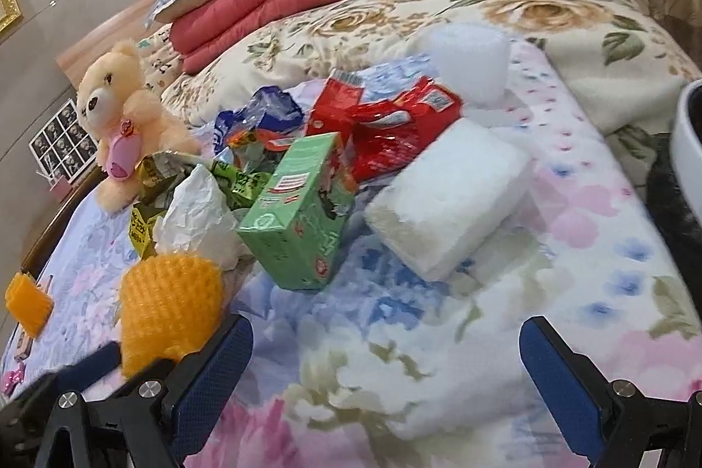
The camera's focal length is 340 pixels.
> So in this shot, is the white foam block at pixel x=448, y=200 right or left of the green carton at pixel x=293, y=228?
Right
> Is the width of the white foam block at pixel x=448, y=200 under 2 cm?
No
> Fingers open to 8 cm. Is the green carton at pixel x=293, y=228 too wide for them?
No
